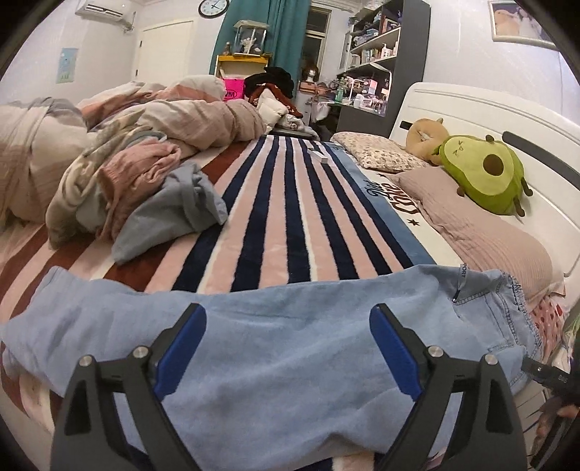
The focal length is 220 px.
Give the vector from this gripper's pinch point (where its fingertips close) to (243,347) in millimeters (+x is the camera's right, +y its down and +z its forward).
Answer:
(-40, 57, 48)

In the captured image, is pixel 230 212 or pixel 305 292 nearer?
pixel 305 292

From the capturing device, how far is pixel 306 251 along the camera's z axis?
0.348 meters

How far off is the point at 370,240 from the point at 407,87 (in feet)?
4.984

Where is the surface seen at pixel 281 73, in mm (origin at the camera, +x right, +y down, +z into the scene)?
(-67, -1630, 1667)

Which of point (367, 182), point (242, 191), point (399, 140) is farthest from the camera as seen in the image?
point (399, 140)

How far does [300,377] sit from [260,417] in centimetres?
4.6

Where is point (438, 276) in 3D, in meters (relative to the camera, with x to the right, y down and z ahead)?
(0.217, 0.047, 0.266)

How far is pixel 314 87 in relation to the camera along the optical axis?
2394 millimetres

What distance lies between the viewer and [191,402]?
12.3 cm

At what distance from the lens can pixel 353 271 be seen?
32.3 centimetres

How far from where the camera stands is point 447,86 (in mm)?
776

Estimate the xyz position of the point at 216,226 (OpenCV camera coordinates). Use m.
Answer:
(-0.121, -0.030, 0.364)

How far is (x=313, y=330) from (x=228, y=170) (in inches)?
21.46

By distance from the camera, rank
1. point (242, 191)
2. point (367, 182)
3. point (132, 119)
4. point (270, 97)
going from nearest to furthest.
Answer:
1. point (132, 119)
2. point (242, 191)
3. point (367, 182)
4. point (270, 97)

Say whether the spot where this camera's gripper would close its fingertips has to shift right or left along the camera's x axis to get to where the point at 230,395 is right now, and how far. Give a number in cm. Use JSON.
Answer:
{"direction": "left", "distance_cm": 4.3}

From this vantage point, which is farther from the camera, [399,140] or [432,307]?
[399,140]

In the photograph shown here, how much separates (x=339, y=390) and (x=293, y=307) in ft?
0.343

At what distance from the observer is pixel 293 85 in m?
1.783

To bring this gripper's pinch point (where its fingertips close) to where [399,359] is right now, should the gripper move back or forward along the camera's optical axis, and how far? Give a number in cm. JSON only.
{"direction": "back", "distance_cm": 5.6}

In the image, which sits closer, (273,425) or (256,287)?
(273,425)

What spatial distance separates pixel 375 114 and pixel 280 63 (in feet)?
5.648

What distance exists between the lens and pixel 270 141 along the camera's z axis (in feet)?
3.433

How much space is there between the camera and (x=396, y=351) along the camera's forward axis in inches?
3.12

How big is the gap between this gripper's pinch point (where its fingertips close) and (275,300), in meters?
0.100

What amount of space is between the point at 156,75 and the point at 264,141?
272.0cm

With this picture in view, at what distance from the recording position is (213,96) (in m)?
0.733
